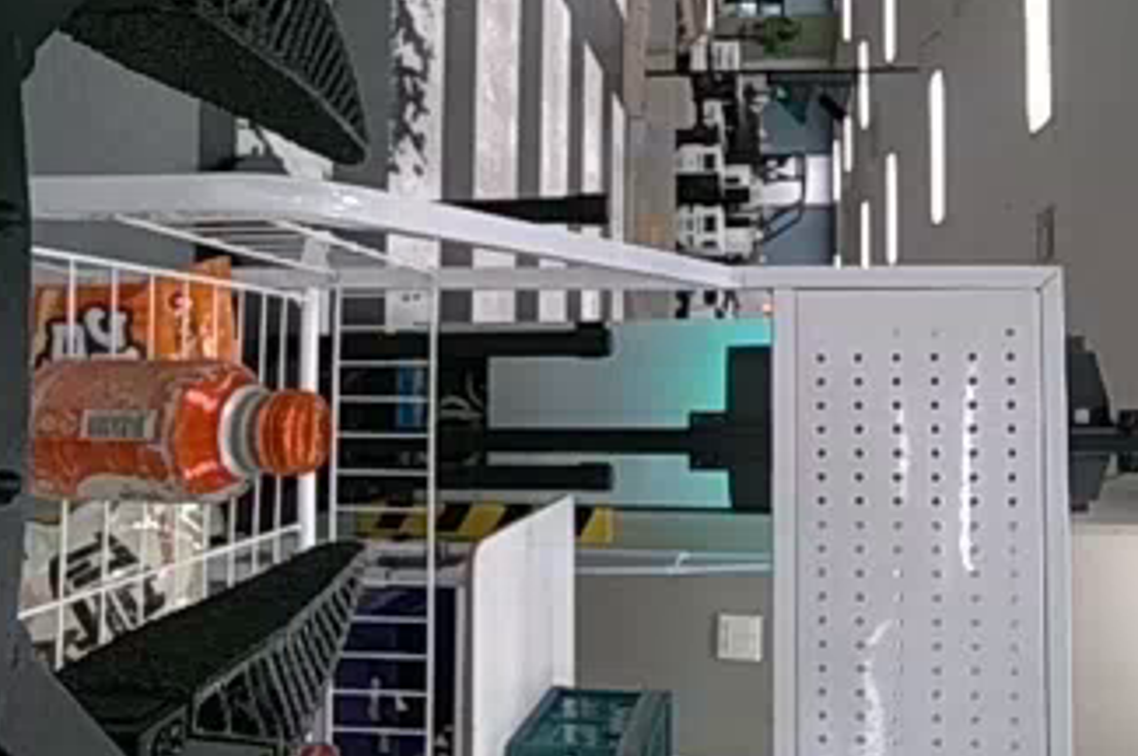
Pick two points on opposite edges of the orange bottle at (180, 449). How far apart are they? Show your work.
Actual span ≈ 6.1 cm
Endpoints: (180, 362), (180, 502)
Span in pixels = 502 - 362 = 140 px
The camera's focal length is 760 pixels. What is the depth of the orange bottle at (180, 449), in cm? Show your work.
Depth = focal length * actual span / span in pixels = 760 * 6.1 / 140 = 33.1 cm
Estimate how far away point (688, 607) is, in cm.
213.3
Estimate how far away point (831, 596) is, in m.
0.506
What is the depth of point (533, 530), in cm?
146.8
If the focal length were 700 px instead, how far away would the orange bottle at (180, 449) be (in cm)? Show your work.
Depth = focal length * actual span / span in pixels = 700 * 6.1 / 140 = 30.5 cm
